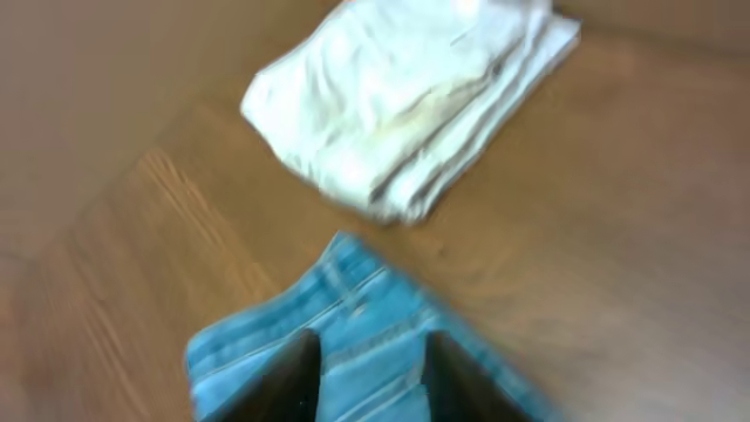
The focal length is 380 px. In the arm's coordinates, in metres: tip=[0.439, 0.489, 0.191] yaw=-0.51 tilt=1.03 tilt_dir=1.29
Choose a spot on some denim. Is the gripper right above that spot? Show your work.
Denim: at (355, 299)
Spot straight below the gripper: (476, 411)
Error right in the image ≈ -0.077 m
Error up in the image ≈ 0.076 m
Image right, in the arm's axes = (cos(yaw), sin(yaw)) = (cos(-0.51), sin(-0.51)) = (0.873, -0.488)
Image up, in the arm's axes = (-sin(yaw), cos(yaw)) = (0.488, 0.873)
Move = error right × image right + error up × image up = -0.077 × (0.873, -0.488) + 0.076 × (0.488, 0.873) = (-0.030, 0.104) m
Goal = tip + move = (0.439, 0.489) + (-0.030, 0.104) = (0.409, 0.593) m
Distance to move = √((-0.030)² + 0.104²) = 0.108 m
Lined up (within 0.02 m)? 0.108 ≥ 0.02, so no
